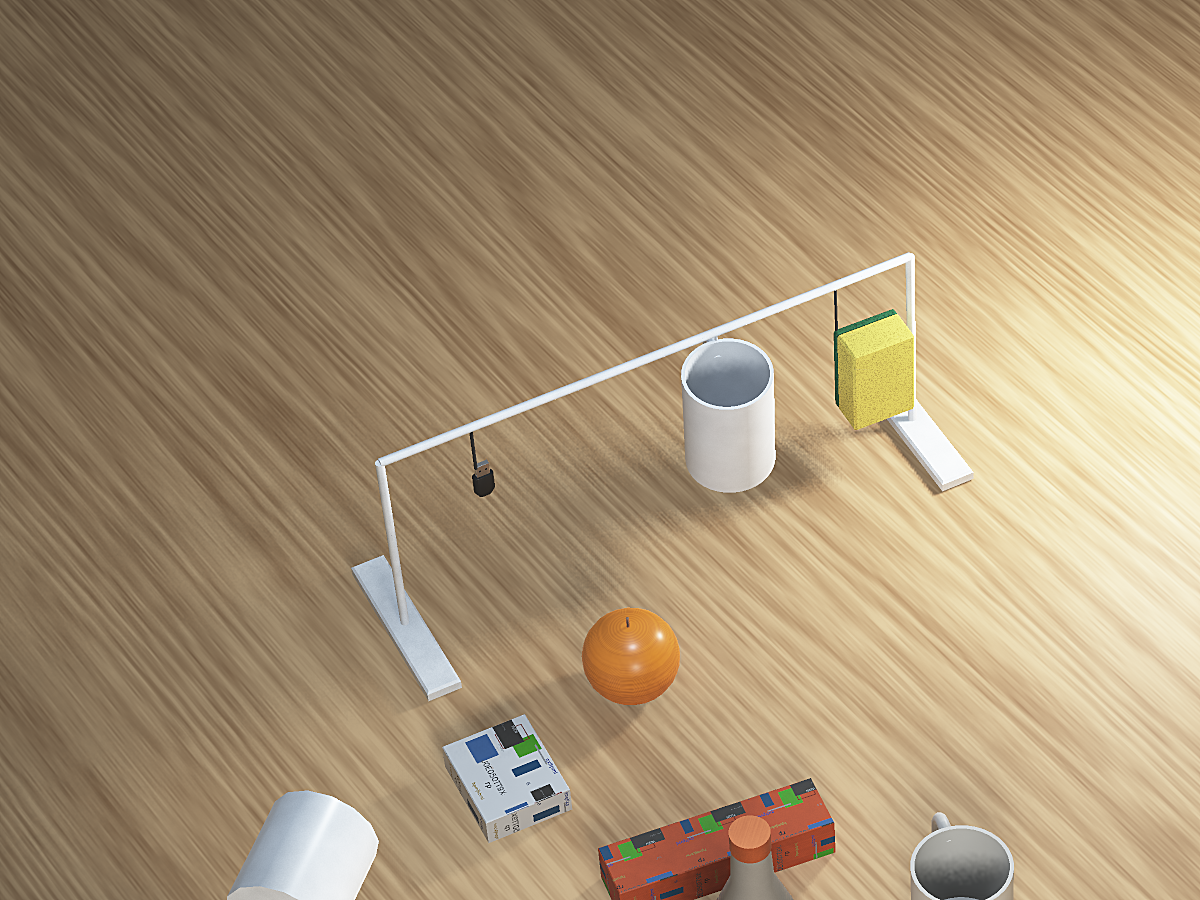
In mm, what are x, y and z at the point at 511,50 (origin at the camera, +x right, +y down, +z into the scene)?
(-85, -386, 3696)

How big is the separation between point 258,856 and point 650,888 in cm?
52.1

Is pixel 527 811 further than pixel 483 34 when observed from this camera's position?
No

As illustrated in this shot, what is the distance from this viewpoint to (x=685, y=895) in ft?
9.726

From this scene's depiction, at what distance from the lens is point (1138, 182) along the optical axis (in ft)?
11.500

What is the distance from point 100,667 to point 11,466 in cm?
25.8

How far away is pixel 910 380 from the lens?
320.7cm

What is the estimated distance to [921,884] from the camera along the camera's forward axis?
2.915 m

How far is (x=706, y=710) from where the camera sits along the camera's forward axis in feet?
10.186

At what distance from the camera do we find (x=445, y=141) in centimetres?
361.0

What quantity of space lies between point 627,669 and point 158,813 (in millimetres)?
393

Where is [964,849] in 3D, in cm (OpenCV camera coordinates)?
(27.7, 30.4, 290.9)

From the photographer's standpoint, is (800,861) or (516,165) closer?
(800,861)

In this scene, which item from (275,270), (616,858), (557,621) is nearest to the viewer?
(616,858)

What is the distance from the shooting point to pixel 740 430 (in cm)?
309.9

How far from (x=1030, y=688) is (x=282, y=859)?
0.828 m

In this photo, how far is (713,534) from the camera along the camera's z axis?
10.624 feet
